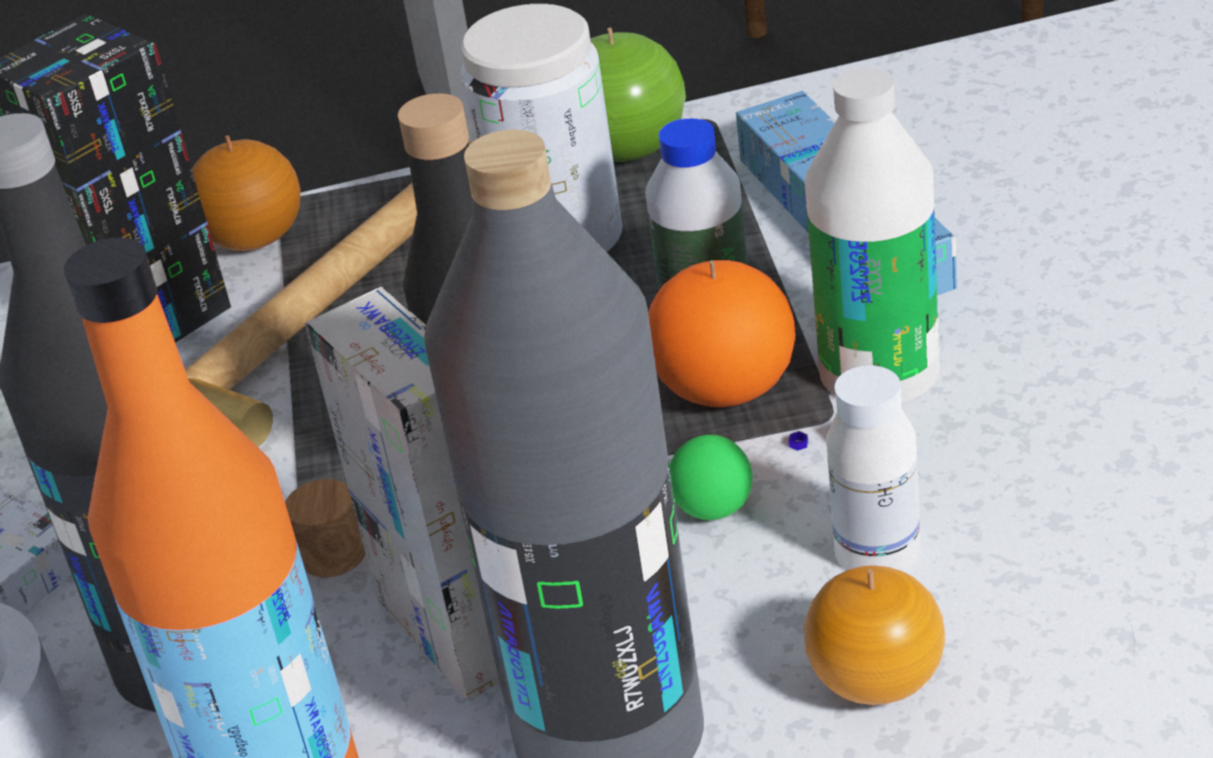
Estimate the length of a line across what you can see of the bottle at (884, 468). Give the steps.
Physical size ≈ 4.1 cm
Edges: (828, 470), (916, 467)
Size in pixels = √((916 - 828)² + (470 - 467)²) = 88 px
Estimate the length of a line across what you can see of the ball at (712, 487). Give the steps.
Physical size ≈ 4.2 cm
Edges: (706, 435), (717, 518)
Size in pixels = √((717 - 706)² + (518 - 435)²) = 84 px
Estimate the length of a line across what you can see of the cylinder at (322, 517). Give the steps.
Physical size ≈ 4.9 cm
Edges: (312, 481), (338, 574)
Size in pixels = √((338 - 312)² + (574 - 481)²) = 97 px
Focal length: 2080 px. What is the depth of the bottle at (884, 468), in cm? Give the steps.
Depth = focal length · physical size / size in pixels = 2080 · 4.1 / 88 = 96.9 cm
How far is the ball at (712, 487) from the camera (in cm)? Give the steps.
Depth = focal length · physical size / size in pixels = 2080 · 4.2 / 84 = 104.0 cm
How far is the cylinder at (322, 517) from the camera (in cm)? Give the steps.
Depth = focal length · physical size / size in pixels = 2080 · 4.9 / 97 = 105.1 cm
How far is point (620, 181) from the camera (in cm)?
131.6
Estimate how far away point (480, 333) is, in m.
0.779
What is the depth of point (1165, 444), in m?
1.059
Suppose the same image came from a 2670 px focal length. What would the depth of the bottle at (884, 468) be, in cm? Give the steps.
Depth = focal length · physical size / size in pixels = 2670 · 4.1 / 88 = 124.4 cm
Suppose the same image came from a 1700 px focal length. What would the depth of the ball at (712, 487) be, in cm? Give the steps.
Depth = focal length · physical size / size in pixels = 1700 · 4.2 / 84 = 85.0 cm
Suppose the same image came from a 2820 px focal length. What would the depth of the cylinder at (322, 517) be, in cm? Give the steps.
Depth = focal length · physical size / size in pixels = 2820 · 4.9 / 97 = 142.5 cm
